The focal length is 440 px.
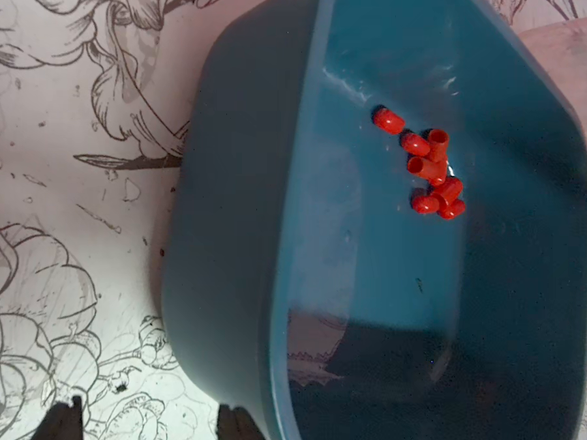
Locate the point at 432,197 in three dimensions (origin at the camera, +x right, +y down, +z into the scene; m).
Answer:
(0.075, -0.013, 0.293)

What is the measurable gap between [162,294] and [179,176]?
0.04 m

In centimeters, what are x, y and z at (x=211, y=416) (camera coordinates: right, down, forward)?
(-3.4, 7.3, 18.0)

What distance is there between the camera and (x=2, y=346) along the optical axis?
0.11 meters

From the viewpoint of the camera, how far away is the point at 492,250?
12.02 inches

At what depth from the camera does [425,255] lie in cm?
29.8

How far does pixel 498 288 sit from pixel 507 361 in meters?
0.04

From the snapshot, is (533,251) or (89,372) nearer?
(89,372)

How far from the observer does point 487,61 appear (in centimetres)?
22.9

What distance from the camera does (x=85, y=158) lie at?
13.2 centimetres

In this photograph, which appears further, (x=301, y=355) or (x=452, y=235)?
(x=452, y=235)

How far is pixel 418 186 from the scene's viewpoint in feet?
0.95

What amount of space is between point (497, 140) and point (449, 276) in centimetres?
7.9

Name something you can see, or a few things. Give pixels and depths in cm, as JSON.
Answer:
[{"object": "box", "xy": [394, 338], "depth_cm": 27.5}]

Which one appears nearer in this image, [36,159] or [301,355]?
[36,159]

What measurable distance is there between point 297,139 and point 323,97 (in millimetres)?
120

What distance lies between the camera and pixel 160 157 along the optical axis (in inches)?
6.12

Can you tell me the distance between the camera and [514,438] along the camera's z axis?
0.26m
